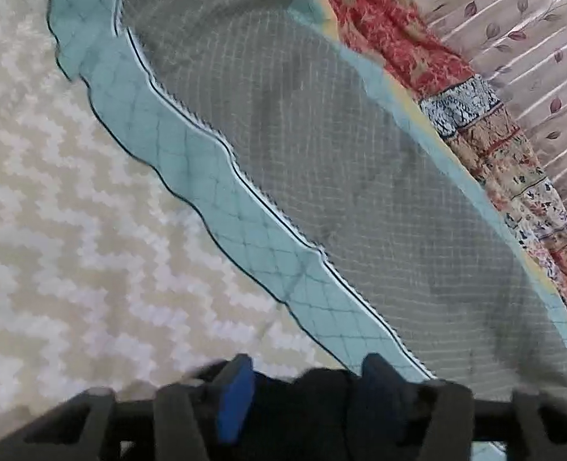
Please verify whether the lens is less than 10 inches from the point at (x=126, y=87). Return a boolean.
False
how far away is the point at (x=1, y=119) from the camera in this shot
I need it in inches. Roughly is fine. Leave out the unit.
8
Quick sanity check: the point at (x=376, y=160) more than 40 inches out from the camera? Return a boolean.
False
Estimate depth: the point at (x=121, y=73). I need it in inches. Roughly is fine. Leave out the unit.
12
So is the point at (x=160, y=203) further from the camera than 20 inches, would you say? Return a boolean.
False
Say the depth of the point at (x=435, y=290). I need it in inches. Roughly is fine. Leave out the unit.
17
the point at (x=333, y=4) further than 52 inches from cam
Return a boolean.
False
